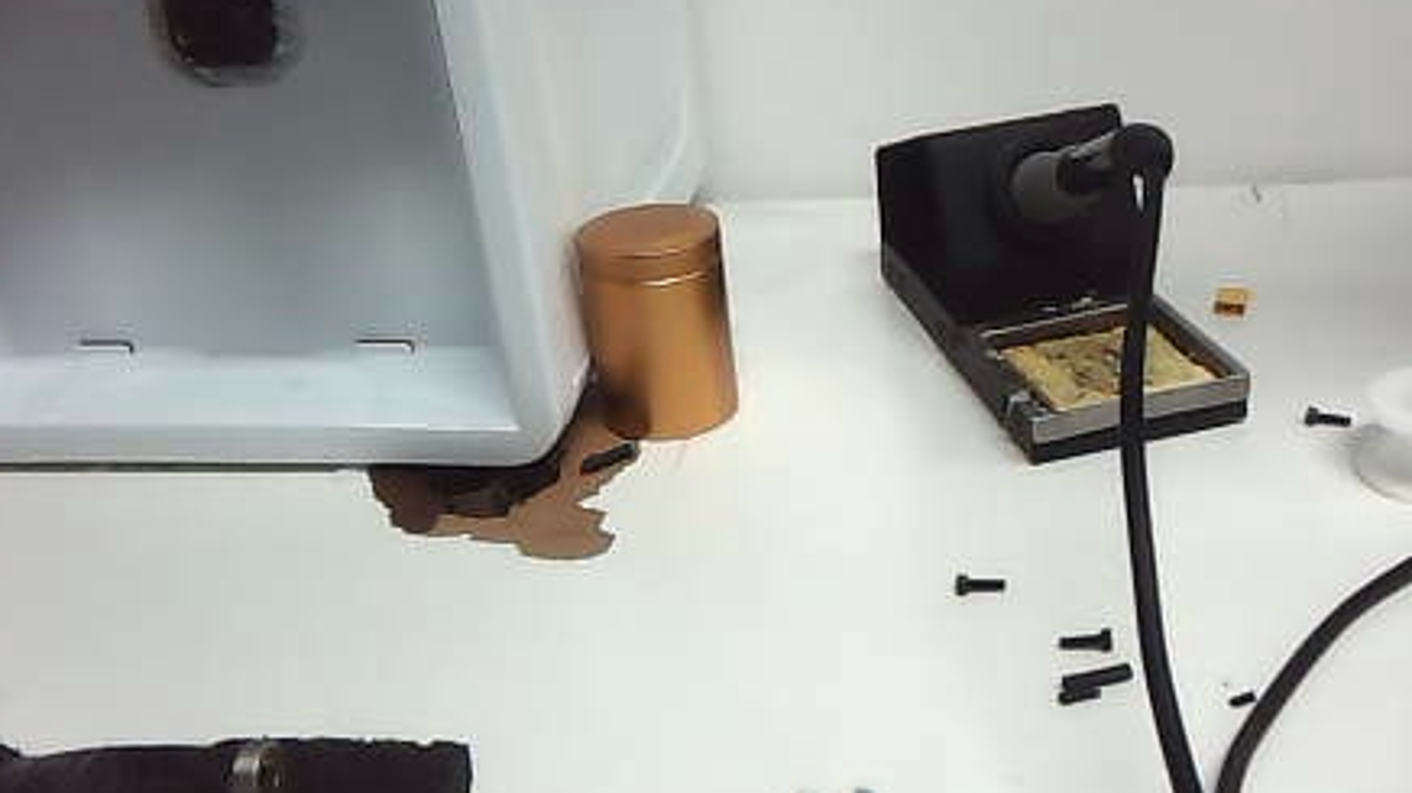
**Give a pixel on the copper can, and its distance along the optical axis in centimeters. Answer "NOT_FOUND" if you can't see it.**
(652, 322), 45.8 centimeters

